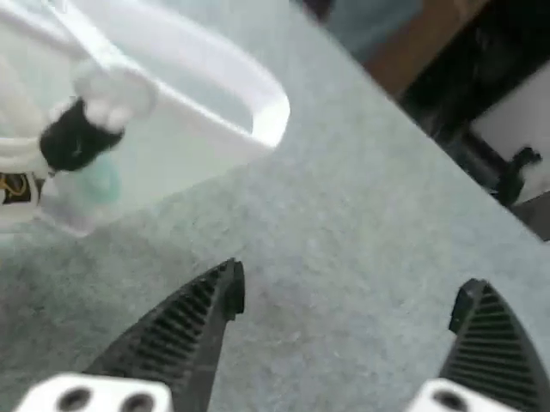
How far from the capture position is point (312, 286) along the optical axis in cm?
34.9

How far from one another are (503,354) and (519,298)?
16.34 inches

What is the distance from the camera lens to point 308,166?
1.326 ft

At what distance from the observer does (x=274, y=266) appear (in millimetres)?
345

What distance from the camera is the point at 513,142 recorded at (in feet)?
5.491

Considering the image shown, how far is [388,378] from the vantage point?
0.338 metres

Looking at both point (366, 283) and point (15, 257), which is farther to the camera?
point (366, 283)

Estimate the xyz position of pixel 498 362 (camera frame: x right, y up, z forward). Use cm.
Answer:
(4.7, -3.3, 8.1)

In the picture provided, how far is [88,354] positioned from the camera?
10.69 inches

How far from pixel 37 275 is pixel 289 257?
7.77 inches

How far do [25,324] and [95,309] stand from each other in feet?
0.145

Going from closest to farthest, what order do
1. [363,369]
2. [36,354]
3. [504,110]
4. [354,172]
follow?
[36,354], [363,369], [354,172], [504,110]

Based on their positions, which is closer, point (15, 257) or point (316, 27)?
point (15, 257)

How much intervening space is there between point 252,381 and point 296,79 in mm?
320

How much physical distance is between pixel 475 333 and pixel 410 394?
292mm

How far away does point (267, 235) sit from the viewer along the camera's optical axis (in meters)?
0.355

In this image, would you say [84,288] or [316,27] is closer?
[84,288]

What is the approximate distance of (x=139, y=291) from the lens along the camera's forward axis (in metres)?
0.299

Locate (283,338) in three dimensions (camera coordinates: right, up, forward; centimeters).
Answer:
(1.0, -11.2, 32.1)

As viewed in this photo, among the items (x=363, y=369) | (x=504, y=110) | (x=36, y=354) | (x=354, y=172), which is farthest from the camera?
(x=504, y=110)

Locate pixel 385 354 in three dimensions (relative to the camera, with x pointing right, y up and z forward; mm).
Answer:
(101, -135, 346)

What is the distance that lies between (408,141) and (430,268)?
6.17 inches

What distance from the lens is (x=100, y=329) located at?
28.0cm
